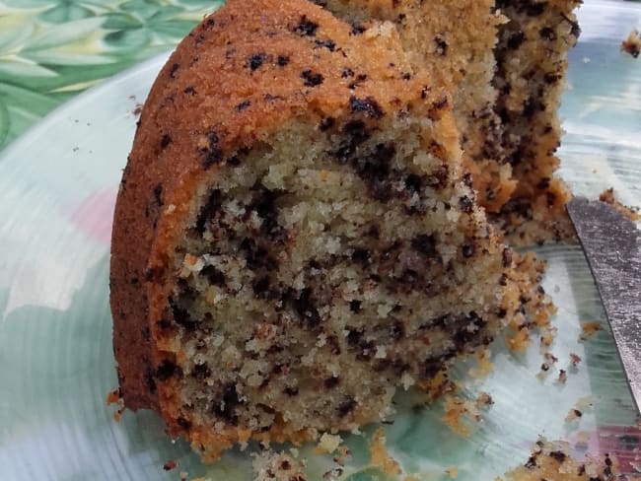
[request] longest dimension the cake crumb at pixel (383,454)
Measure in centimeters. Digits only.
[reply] 1.0
